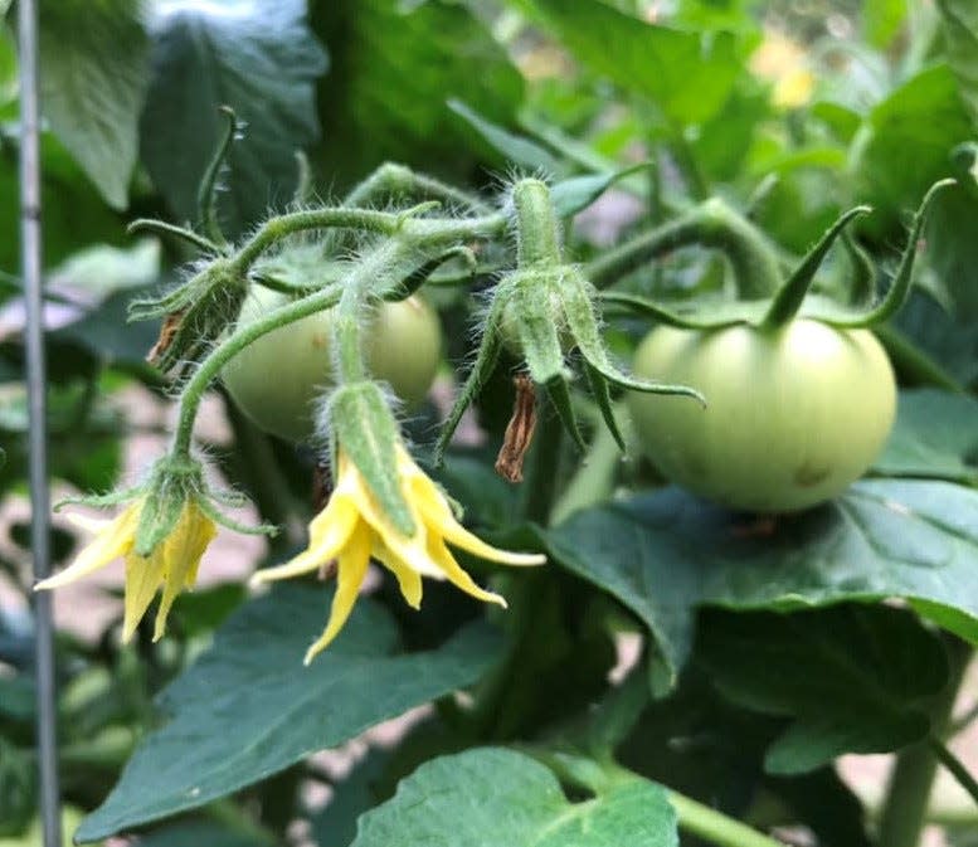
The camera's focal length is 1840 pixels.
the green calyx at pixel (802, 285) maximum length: 0.032 m
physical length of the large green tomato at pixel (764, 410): 0.027 m
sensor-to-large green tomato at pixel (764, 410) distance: 0.186 m
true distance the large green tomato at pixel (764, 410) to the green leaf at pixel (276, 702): 0.058 m
